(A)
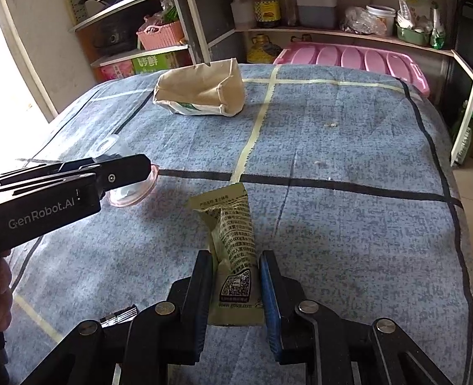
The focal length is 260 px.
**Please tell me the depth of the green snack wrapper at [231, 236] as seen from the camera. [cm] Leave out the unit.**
12.2

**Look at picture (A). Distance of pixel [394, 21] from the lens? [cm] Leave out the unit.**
71.1

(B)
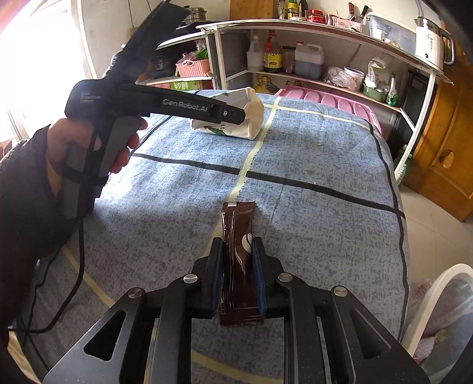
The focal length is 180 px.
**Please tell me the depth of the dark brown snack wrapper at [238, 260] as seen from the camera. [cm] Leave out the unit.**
11.2

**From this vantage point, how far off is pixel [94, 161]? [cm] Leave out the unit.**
11.5

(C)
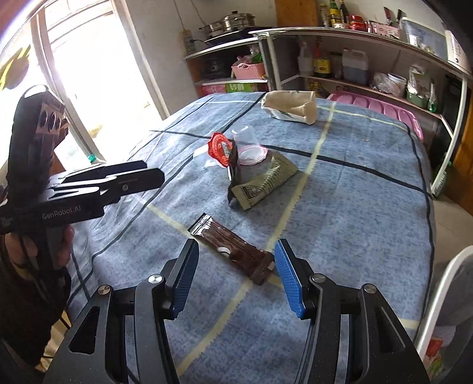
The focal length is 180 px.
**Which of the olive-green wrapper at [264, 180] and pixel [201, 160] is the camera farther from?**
pixel [201, 160]

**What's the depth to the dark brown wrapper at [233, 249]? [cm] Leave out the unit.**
14.6

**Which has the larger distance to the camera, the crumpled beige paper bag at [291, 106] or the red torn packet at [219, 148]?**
crumpled beige paper bag

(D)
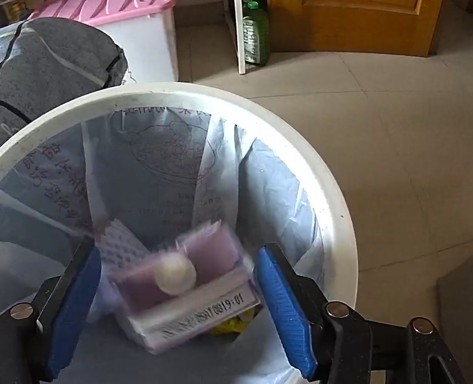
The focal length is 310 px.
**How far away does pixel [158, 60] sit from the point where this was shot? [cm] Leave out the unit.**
88.2

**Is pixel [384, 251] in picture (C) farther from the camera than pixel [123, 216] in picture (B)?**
no

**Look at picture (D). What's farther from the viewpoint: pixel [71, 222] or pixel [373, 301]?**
pixel [373, 301]

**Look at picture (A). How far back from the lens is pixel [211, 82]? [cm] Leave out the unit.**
24.6

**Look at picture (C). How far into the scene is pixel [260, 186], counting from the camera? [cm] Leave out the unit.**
18.2

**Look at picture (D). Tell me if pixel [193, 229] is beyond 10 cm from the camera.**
yes

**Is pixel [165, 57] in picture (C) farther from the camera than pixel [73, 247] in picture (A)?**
yes

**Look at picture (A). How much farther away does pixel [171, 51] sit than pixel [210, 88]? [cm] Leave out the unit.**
77.8

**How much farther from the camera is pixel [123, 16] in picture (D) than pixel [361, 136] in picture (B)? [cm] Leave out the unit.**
51.7

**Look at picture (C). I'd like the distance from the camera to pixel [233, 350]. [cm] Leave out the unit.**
9.7

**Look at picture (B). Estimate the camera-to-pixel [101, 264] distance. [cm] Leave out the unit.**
12.0

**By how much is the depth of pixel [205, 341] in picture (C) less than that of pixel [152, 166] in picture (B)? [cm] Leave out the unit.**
9.1

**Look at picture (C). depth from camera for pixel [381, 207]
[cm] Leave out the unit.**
13.7

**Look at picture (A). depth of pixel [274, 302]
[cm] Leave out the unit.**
8.2

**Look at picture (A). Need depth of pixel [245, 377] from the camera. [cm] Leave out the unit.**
9.8

